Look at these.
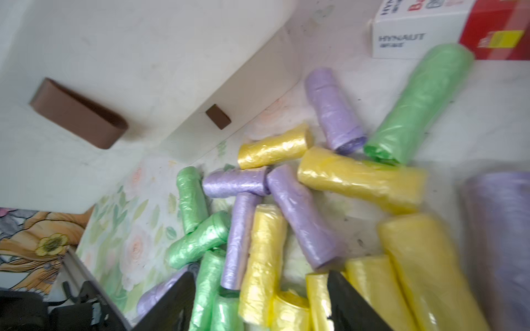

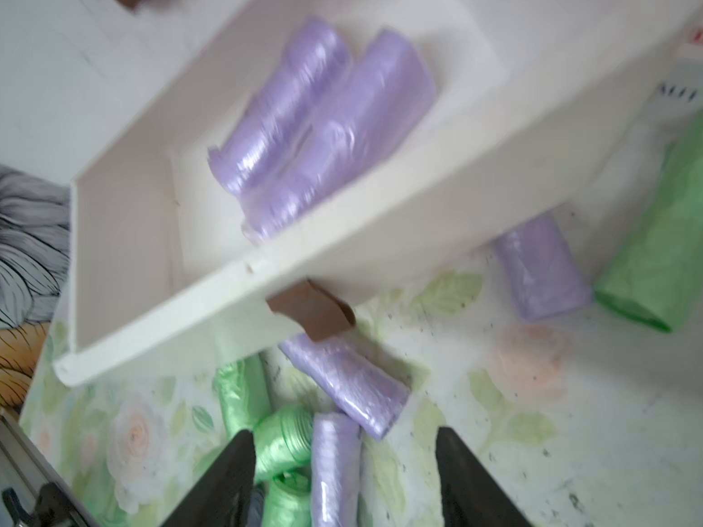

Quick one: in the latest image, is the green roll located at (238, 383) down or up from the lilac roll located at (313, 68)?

Down.

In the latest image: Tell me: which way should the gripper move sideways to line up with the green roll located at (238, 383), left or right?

Left.

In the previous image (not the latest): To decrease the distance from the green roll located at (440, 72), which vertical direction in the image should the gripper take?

Up.

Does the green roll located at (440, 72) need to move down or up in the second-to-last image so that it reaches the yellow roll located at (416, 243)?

Down.

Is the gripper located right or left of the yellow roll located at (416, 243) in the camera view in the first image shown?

Left.

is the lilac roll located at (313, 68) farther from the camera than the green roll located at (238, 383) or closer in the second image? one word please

Closer.

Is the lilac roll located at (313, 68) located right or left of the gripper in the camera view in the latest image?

Left.

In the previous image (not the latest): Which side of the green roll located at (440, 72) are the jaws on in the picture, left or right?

Left.

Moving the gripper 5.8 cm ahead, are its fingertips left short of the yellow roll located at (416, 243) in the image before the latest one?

No.

